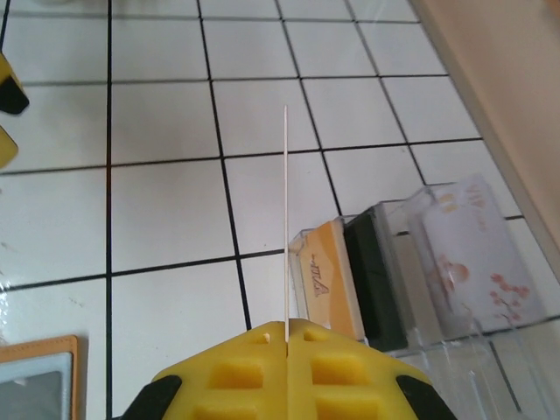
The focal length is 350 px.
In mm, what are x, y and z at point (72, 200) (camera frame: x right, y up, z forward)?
(-172, 11, 285)

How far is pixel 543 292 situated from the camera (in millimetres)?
320

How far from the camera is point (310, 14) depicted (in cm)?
44.3

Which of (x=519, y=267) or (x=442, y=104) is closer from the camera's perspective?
(x=519, y=267)

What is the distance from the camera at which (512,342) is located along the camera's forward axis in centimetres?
29.4

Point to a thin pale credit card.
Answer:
(286, 220)

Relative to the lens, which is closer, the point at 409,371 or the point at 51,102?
the point at 409,371

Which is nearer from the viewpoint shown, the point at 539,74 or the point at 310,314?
the point at 310,314

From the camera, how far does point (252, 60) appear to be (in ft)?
1.28

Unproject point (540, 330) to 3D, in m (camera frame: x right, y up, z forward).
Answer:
(0.231, -0.103, 0.303)

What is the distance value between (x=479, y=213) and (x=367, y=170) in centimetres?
14.6

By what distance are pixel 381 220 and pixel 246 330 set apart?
0.13 meters

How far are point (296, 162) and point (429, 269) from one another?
168 millimetres

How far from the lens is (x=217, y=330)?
0.853 ft

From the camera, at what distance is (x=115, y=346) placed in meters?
0.24

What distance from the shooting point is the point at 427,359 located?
0.905 ft

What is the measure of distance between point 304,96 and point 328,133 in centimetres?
5.5

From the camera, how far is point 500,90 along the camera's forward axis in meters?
0.41

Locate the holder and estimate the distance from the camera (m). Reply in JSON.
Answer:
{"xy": [40, 381], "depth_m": 0.220}
